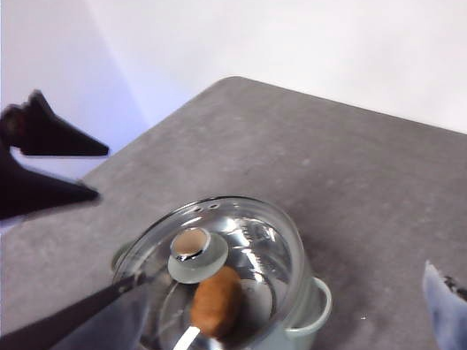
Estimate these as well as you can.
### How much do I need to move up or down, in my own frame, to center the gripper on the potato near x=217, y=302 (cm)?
21.0 down

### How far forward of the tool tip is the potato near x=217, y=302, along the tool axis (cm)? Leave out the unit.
28.9

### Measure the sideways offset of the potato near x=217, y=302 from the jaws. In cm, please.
8.7 to the left

